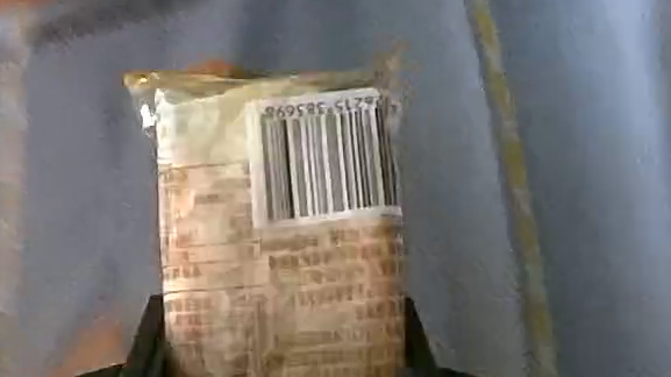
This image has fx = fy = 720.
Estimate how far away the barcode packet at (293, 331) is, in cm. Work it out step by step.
Actual size ≈ 3.4 cm
Edges: (168, 339), (402, 325)
Size in the image = √((402 − 168)² + (339 − 325)²) = 234 px
Depth = focal length × actual size / size in the image = 720 × 3.4 / 234 = 10.5 cm
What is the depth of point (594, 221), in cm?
16.4
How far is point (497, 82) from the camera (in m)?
0.183
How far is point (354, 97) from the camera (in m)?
0.106
